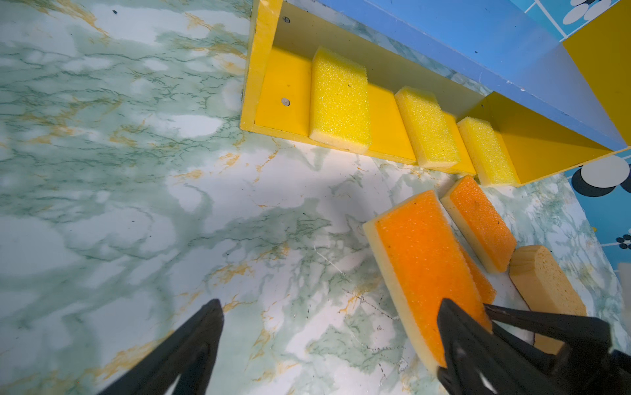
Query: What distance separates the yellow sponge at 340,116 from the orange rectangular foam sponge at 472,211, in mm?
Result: Roughly 226 mm in a straight line.
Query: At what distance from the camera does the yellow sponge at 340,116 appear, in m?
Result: That's 0.245 m.
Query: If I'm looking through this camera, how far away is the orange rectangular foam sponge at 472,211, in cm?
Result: 31.0 cm or so.
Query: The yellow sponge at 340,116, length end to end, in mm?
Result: close to 116 mm
